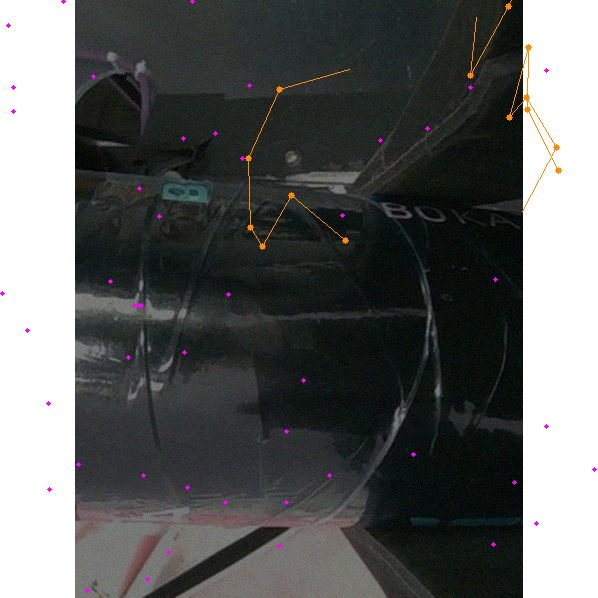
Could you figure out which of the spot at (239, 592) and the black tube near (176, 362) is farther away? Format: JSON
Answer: {"estimate": "spot at (239, 592)"}
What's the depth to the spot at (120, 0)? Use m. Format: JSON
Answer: {"estimate_m": 0.54}
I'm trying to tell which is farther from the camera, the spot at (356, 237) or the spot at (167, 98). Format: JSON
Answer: {"estimate": "spot at (167, 98)"}
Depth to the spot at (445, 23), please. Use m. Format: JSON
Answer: {"estimate_m": 0.40}
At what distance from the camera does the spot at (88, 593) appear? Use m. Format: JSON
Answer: {"estimate_m": 0.40}
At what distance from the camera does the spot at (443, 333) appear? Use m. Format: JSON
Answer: {"estimate_m": 0.10}
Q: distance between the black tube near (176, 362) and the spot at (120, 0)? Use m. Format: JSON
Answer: {"estimate_m": 0.54}
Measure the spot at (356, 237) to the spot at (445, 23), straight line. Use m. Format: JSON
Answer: {"estimate_m": 0.34}
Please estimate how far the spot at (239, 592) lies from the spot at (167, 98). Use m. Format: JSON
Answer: {"estimate_m": 0.36}
